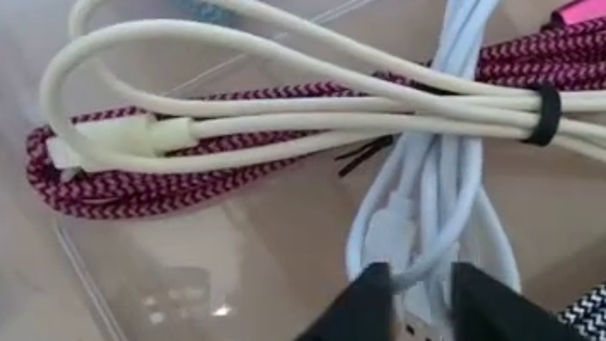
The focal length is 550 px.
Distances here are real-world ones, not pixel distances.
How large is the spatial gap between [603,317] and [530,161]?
0.150 feet

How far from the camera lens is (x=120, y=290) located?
140mm

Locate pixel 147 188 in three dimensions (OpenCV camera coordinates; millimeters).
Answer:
(-35, 4, 132)

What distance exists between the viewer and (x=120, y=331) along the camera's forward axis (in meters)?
0.139

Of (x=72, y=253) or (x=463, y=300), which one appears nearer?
(x=463, y=300)

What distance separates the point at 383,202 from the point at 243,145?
3.4cm

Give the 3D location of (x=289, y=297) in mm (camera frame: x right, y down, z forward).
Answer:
(-3, 32, 141)

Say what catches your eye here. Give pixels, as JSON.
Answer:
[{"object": "clear tray", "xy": [142, 306]}, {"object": "white cable", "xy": [436, 220]}]

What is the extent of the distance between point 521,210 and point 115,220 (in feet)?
0.346

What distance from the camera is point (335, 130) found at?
0.372 feet

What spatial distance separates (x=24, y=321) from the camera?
0.139 m

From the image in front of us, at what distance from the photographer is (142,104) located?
11.6 cm

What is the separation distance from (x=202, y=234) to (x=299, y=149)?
0.042 m

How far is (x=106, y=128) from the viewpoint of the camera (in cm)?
11.7

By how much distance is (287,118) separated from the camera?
0.360 feet

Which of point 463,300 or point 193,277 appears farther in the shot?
point 193,277

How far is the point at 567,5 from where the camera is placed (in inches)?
5.74

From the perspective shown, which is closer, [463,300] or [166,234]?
[463,300]
